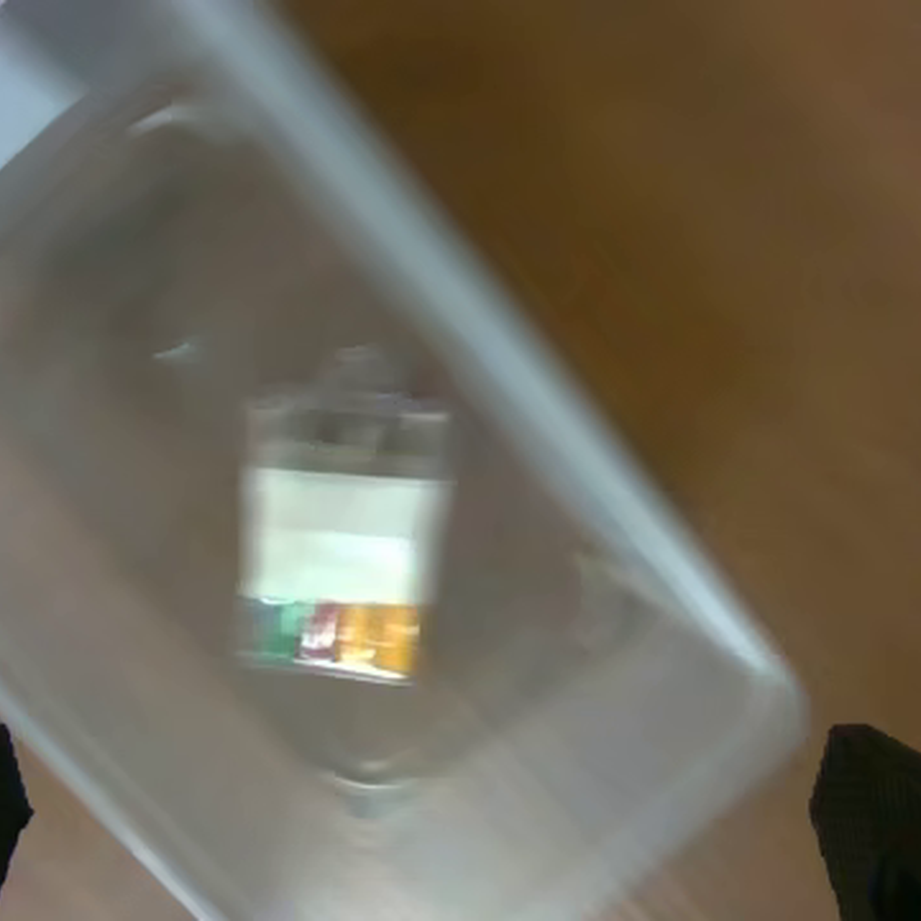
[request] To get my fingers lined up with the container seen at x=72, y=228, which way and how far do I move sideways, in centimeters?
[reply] left 13.5 centimeters
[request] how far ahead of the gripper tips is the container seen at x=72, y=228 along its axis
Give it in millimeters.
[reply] 263 millimeters
